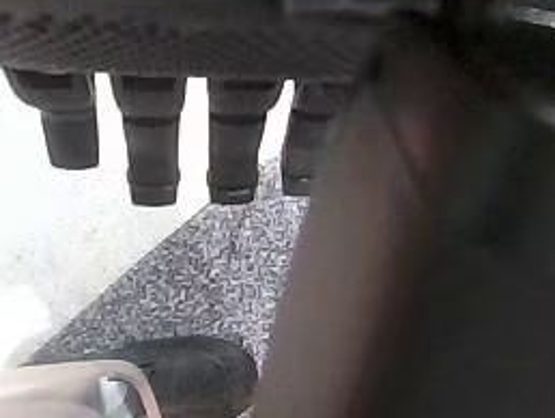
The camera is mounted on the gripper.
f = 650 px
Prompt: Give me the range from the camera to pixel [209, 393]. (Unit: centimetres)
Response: It's about 47.3 centimetres away.

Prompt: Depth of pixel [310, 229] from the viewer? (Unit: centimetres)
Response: Depth: 9.4 centimetres.

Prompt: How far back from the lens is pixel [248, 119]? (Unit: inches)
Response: Pixel [248, 119] sits about 5.3 inches away.

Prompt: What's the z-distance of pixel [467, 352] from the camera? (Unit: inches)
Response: Approximately 2.9 inches.

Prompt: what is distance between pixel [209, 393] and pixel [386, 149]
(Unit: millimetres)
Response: About 429 millimetres apart.

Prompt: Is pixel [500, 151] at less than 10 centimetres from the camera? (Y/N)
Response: Y

